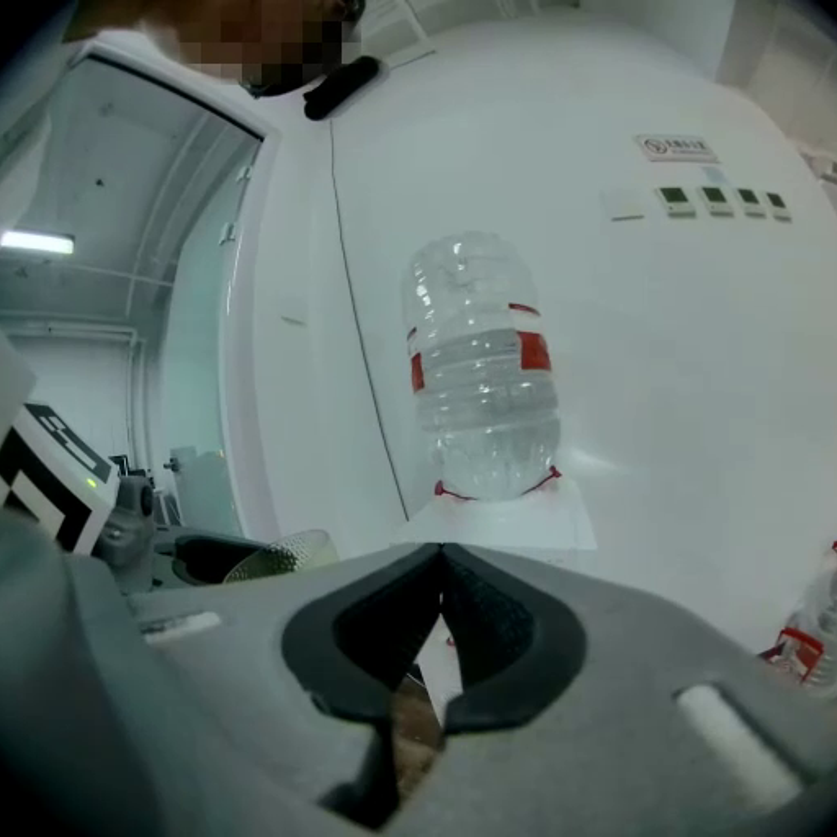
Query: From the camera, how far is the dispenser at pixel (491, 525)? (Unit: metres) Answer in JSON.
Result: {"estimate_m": 0.343}
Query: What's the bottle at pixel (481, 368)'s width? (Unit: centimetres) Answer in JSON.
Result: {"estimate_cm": 22.1}
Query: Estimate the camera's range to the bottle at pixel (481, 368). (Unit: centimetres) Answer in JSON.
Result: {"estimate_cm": 33.9}
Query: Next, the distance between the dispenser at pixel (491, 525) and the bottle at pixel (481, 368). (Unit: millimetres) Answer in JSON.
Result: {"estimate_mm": 229}
